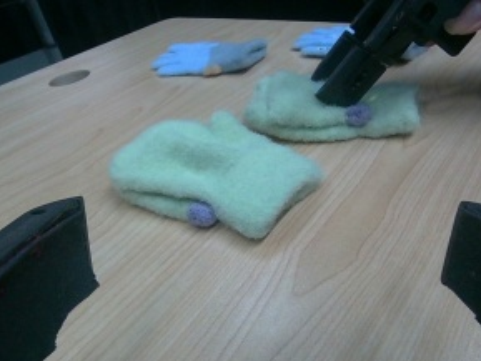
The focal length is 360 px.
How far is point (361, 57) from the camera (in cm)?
21.6
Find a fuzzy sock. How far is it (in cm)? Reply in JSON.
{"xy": [207, 59], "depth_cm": 37.6}
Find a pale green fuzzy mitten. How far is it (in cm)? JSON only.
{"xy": [190, 163], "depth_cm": 20.5}
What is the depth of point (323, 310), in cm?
14.5
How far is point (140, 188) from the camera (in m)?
0.203
